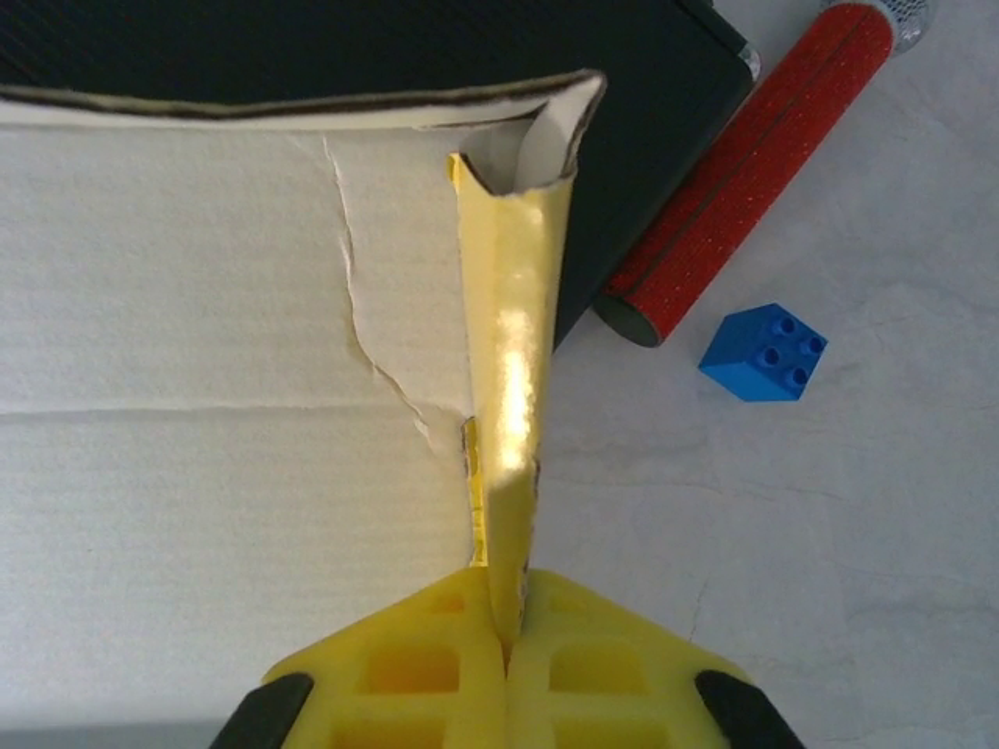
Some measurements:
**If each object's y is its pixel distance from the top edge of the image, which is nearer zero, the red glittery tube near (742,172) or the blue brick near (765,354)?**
The red glittery tube.

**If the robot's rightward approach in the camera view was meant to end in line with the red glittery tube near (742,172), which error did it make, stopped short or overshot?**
Stopped short.

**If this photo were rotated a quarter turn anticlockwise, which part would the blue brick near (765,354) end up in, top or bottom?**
Top.

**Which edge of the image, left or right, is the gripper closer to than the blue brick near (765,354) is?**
Left.

